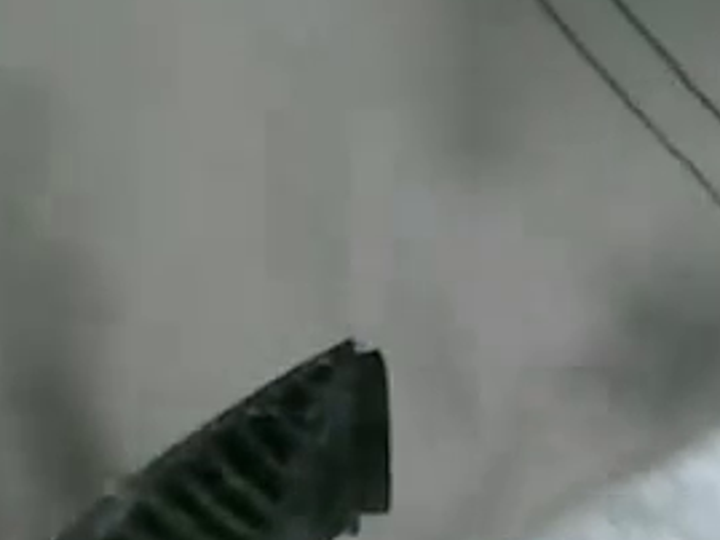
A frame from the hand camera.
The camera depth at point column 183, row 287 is 0.190 m.
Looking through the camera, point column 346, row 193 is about 0.177 m away.
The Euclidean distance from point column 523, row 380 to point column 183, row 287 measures 0.054 m.
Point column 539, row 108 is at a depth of 0.164 m.
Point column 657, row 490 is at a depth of 0.183 m.
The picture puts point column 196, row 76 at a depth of 0.176 m.
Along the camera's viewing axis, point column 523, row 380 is 0.181 m out.
